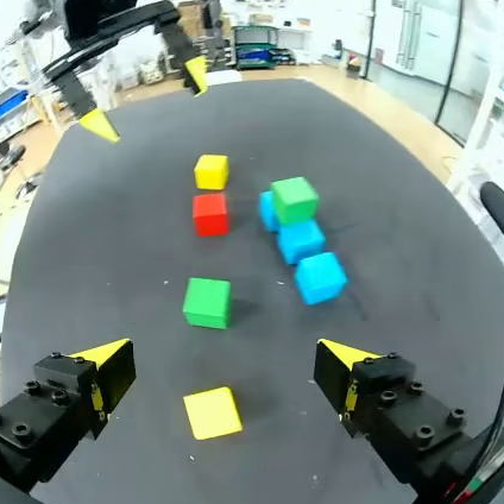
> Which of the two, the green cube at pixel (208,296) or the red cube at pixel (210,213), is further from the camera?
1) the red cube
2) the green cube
1)
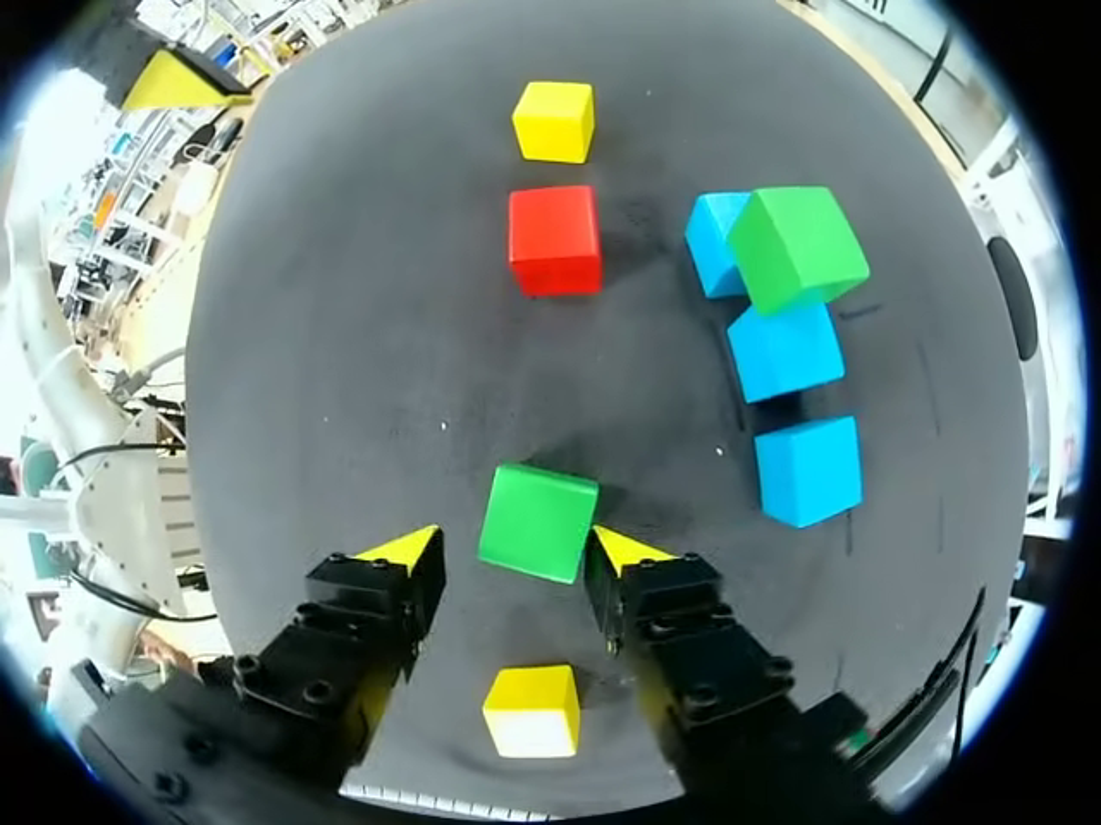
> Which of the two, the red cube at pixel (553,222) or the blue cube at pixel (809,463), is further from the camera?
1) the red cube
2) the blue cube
1)
